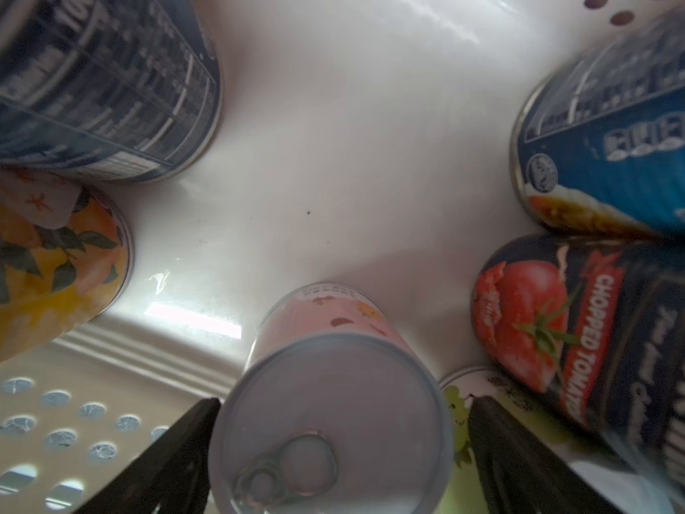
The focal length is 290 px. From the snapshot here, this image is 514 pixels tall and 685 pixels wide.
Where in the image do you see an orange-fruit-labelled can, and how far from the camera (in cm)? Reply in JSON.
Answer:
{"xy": [47, 276], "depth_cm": 9.3}

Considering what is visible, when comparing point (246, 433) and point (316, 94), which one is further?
point (316, 94)

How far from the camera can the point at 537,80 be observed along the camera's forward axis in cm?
14.7

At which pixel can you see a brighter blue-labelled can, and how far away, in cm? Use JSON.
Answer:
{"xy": [647, 146], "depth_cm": 9.0}

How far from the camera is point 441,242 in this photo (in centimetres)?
15.1

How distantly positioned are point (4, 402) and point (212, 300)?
3.08 inches

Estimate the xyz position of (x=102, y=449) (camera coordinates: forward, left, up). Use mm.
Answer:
(108, 90, -67)

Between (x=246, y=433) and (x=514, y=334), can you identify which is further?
(x=514, y=334)

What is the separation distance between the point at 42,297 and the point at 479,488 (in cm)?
16.2

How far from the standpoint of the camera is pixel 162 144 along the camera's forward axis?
0.346ft

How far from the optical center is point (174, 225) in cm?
13.7

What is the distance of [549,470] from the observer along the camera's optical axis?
0.06 m

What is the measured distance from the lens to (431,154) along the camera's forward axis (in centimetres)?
14.5

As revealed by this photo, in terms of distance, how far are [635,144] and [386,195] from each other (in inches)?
3.53

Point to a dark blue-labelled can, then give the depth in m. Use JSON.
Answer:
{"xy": [68, 81], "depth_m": 0.061}

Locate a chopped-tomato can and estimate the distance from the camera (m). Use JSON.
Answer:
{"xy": [579, 338], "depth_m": 0.095}

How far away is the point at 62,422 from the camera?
0.11m

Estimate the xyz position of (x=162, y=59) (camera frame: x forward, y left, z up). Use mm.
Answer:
(82, 52, 53)

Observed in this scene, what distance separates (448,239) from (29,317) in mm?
167

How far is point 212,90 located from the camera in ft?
0.39

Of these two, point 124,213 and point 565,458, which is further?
point 124,213

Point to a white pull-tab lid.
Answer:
(332, 422)
